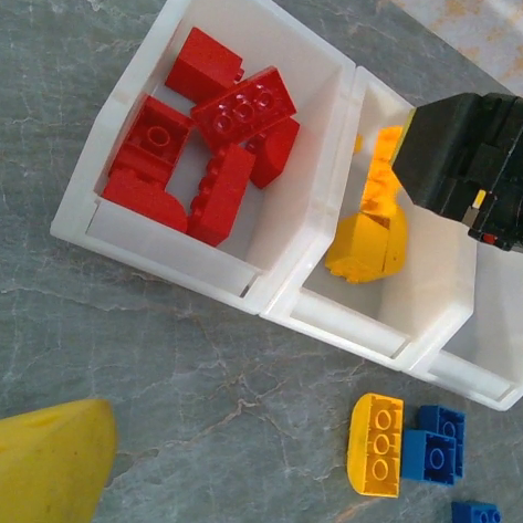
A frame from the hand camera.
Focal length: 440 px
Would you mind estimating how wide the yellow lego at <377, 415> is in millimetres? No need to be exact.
38
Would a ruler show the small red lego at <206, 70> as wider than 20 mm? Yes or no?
Yes.
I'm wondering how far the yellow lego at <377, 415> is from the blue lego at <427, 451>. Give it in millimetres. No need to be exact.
42
